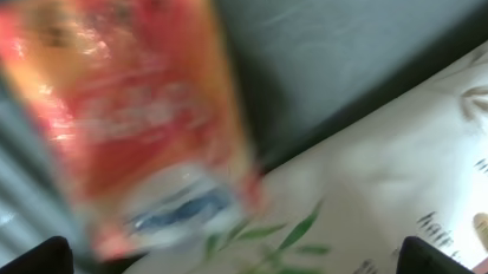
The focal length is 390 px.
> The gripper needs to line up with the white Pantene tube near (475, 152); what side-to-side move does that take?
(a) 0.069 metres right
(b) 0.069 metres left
a
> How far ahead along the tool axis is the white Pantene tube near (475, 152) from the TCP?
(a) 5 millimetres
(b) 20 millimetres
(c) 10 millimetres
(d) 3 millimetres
b
